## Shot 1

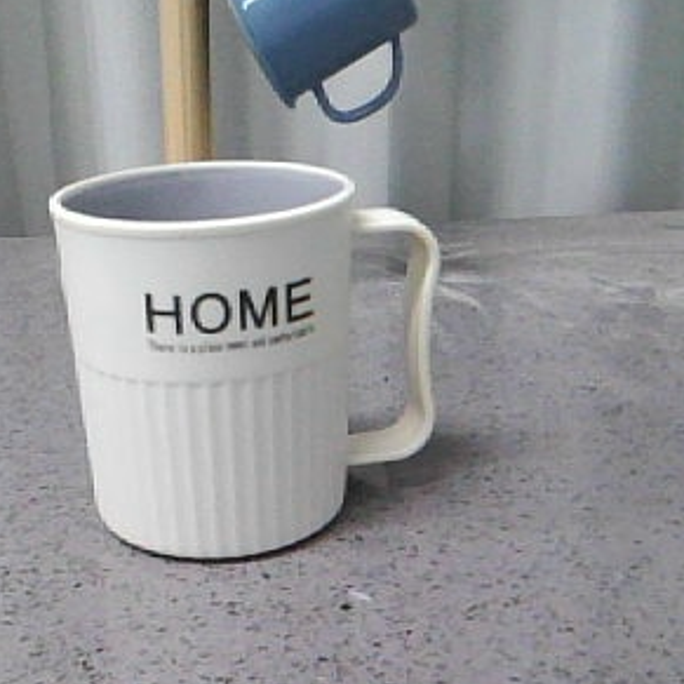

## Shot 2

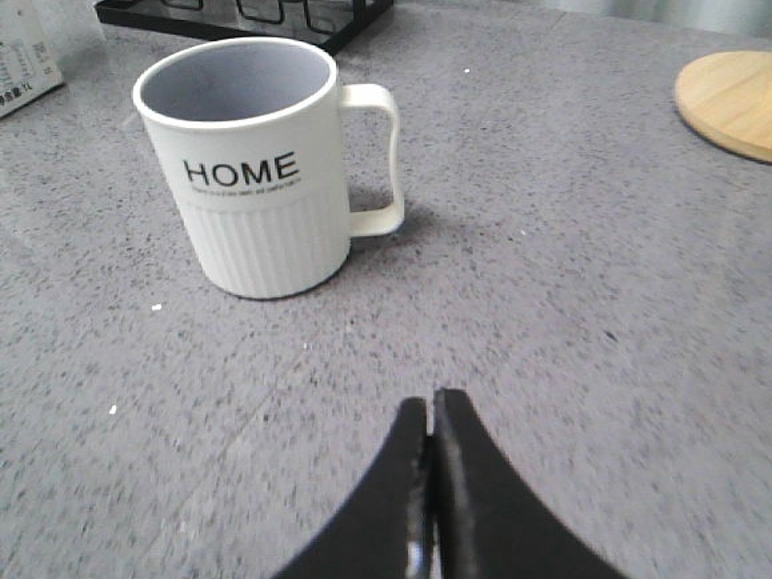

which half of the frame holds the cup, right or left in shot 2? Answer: Left.
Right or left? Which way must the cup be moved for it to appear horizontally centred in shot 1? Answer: Right.
